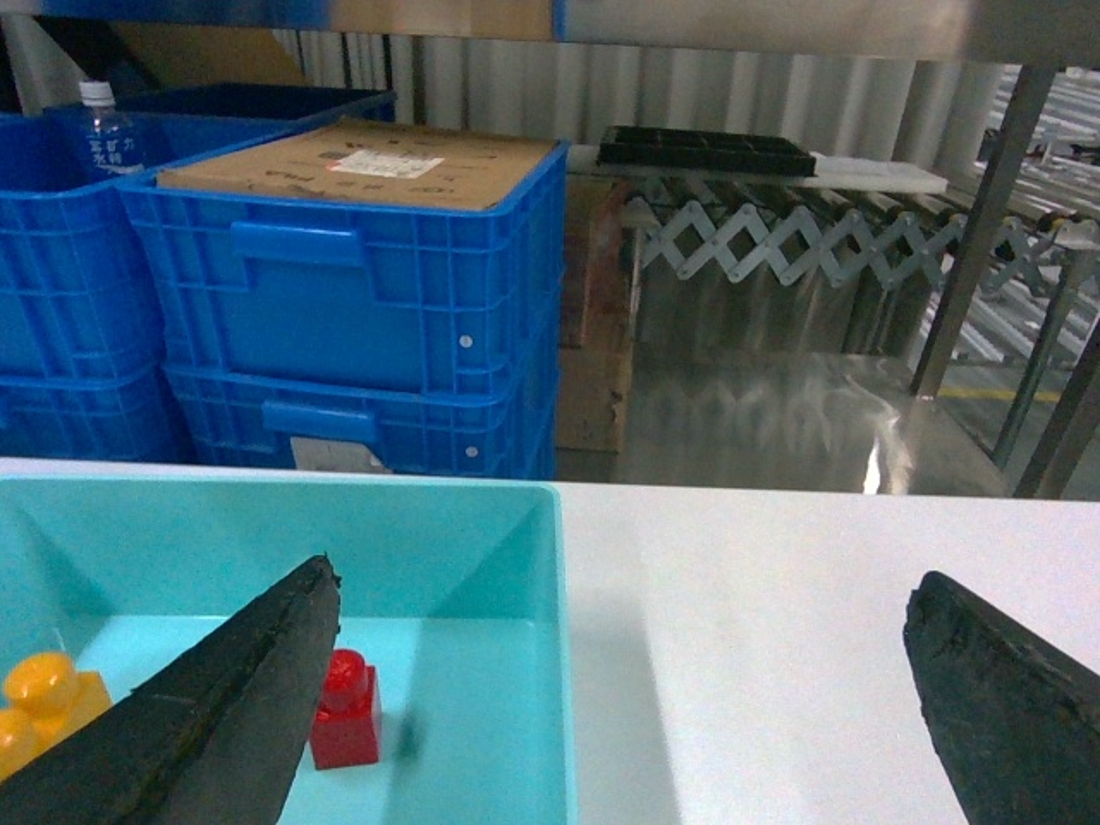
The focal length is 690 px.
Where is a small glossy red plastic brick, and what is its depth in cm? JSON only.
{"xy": [346, 738], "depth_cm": 33.3}
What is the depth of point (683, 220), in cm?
139.5
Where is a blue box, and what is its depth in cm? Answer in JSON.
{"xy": [471, 576], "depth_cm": 41.2}
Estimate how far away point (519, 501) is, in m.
0.39
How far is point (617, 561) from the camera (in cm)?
49.2
